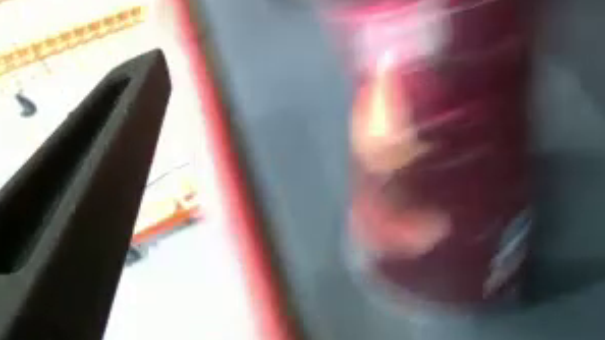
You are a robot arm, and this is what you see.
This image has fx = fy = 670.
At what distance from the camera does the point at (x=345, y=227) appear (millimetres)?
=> 254 millimetres.
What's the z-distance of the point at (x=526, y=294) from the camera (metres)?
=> 0.230 metres.
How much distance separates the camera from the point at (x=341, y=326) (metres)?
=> 0.232 metres.
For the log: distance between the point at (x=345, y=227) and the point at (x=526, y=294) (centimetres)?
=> 6.9 centimetres.
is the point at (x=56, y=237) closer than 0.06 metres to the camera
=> No.
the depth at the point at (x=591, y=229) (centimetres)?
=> 24.0 centimetres.
